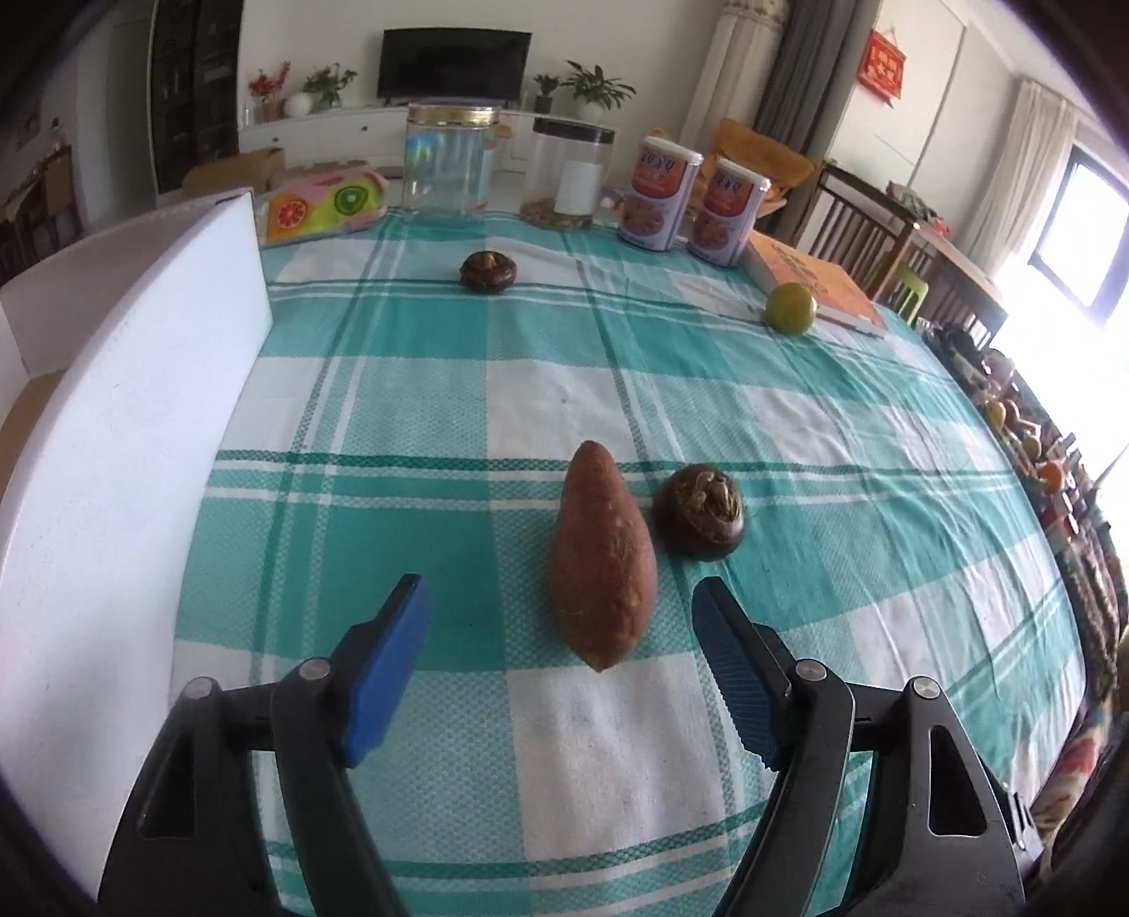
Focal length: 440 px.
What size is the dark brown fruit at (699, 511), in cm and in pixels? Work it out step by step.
True size ≈ 4.3 cm
Opposite edges: (699, 464), (699, 559)
Size in pixels = 559 − 464 = 95 px
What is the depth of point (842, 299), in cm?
42.9
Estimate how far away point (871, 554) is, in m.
0.216
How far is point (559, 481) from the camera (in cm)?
20.6
